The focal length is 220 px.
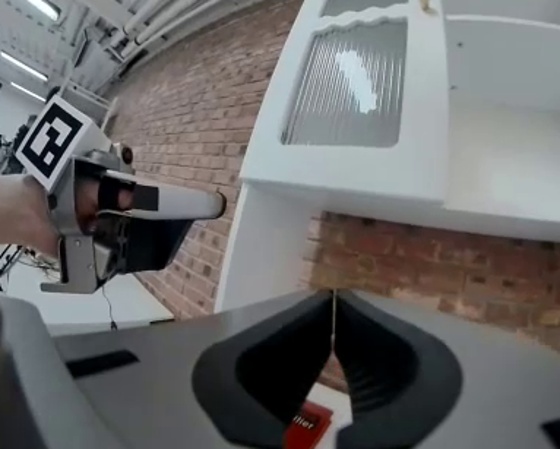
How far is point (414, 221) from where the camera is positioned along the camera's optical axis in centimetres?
39.5

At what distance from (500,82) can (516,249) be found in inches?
15.18

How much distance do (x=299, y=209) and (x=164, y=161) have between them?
1017 mm

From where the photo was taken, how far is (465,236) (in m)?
0.403

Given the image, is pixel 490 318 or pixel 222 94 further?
pixel 222 94

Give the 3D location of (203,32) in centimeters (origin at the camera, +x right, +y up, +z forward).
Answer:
(-68.5, 143.1, 134.9)

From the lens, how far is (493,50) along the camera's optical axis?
0.638ft

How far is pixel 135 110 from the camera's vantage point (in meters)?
1.728

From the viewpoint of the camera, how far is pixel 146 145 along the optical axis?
138.3 cm

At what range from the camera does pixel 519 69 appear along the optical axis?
0.193m

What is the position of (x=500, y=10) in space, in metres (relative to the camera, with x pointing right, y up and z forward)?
(0.568, 0.564, 0.223)

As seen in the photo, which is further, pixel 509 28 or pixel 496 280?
pixel 496 280

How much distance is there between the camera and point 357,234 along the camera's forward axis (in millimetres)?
556

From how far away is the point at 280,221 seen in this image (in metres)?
0.458

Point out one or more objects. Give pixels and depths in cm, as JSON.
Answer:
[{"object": "door", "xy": [353, 87], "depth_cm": 27.2}, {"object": "small knob", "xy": [424, 0], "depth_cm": 18.4}]

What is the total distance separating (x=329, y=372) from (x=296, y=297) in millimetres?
596

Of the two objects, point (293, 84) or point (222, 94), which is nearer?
point (293, 84)

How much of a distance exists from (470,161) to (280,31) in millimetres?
1069
